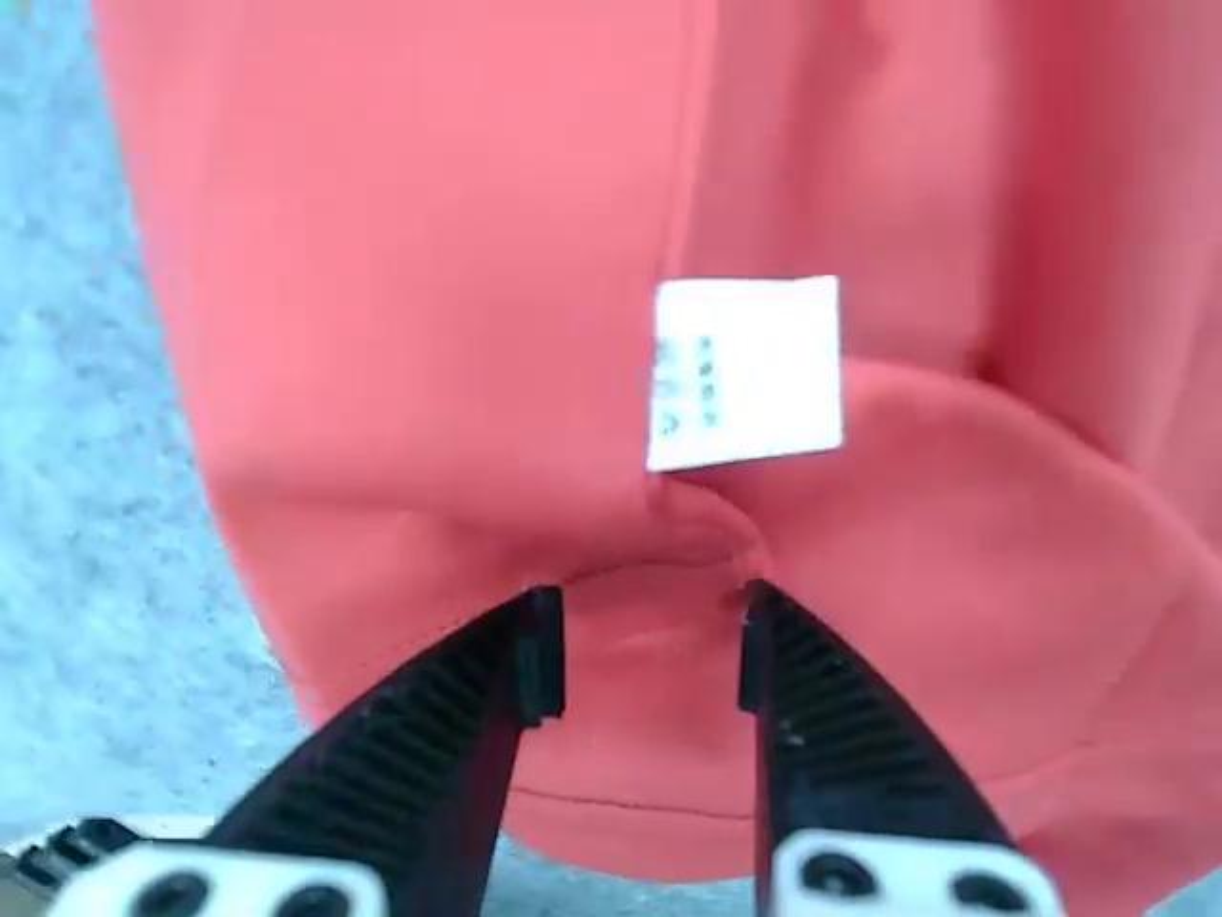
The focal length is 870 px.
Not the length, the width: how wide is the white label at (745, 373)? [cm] 2.6 cm, roughly.
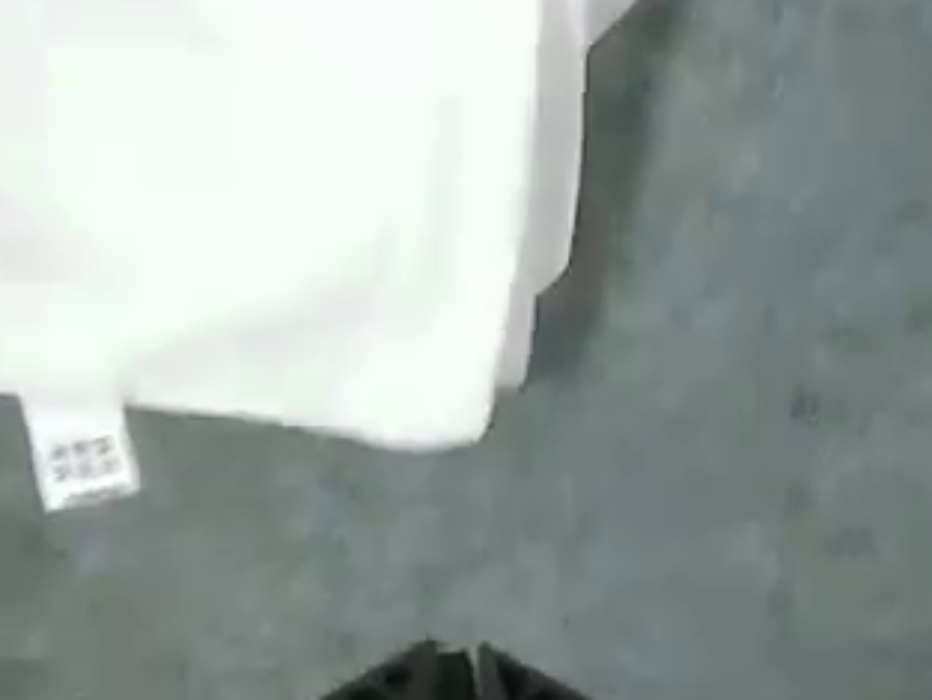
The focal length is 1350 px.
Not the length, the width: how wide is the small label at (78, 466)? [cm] 1.7 cm, roughly.
